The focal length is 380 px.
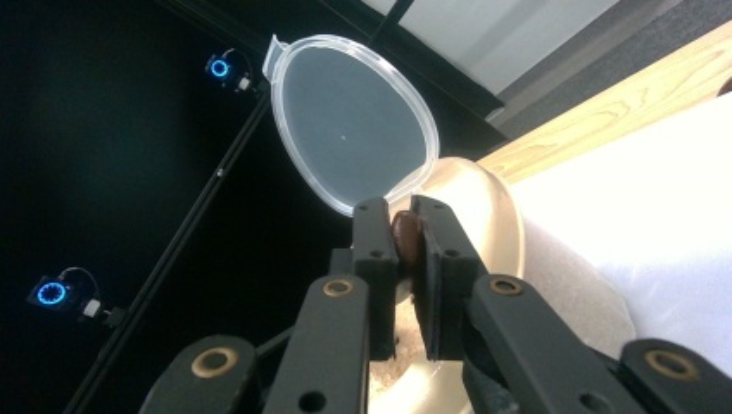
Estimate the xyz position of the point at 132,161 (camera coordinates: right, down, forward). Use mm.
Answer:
(-711, -138, 1137)

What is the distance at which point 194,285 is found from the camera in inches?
44.10

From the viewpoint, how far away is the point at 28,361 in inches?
36.13

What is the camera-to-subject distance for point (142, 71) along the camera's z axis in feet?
4.007

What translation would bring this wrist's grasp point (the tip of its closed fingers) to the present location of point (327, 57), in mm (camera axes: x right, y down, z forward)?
(-32, -98, 119)

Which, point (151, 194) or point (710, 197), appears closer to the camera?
point (710, 197)

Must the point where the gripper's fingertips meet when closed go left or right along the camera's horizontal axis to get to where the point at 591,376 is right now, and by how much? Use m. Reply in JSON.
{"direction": "right", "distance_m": 0.022}

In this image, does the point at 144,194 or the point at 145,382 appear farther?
the point at 144,194

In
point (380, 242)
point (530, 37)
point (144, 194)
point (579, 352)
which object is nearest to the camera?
point (579, 352)

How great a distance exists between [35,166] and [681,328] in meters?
1.358

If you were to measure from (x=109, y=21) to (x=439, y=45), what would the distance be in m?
1.333

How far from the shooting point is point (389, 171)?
26.8 cm

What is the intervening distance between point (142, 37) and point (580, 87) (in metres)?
1.644

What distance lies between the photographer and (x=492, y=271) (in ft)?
0.556

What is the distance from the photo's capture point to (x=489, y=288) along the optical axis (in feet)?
0.231

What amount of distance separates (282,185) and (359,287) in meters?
1.301

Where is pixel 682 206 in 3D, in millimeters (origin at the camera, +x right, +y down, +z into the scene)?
(215, 0, 252)

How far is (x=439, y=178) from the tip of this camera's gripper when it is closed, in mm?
136

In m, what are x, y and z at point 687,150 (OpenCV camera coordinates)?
(0.231, -0.040, 0.267)

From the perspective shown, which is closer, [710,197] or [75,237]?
[710,197]

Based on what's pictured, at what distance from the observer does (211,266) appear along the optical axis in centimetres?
115.6

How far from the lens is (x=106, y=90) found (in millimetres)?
1151

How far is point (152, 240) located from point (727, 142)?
123.0cm

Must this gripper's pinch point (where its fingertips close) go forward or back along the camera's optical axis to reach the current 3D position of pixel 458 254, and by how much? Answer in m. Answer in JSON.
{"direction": "back", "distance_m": 0.032}

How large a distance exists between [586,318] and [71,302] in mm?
1205

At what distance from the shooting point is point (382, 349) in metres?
0.083

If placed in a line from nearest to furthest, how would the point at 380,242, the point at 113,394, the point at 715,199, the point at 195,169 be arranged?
the point at 380,242 < the point at 715,199 < the point at 113,394 < the point at 195,169
